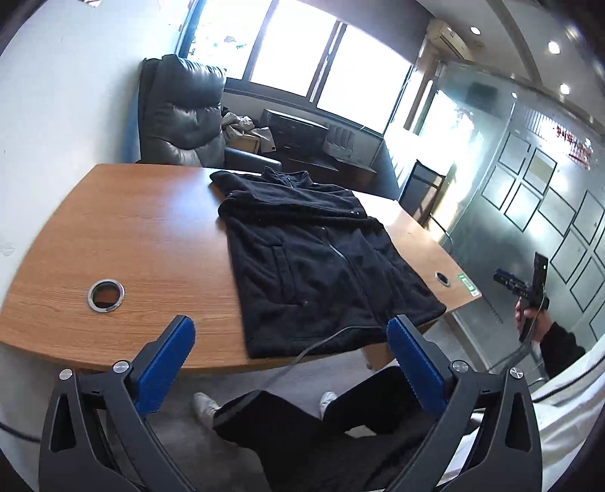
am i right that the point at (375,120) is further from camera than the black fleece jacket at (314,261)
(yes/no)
yes
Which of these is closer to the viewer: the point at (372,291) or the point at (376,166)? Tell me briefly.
The point at (372,291).
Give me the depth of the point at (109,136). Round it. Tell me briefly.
That's 0.64 m.
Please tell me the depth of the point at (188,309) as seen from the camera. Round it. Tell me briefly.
About 0.33 m from the camera.
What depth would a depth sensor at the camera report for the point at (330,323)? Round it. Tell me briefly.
0.37 m, roughly.
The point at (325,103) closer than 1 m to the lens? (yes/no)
no
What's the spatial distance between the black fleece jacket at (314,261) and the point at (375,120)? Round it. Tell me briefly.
Around 2.45 m, point to point.
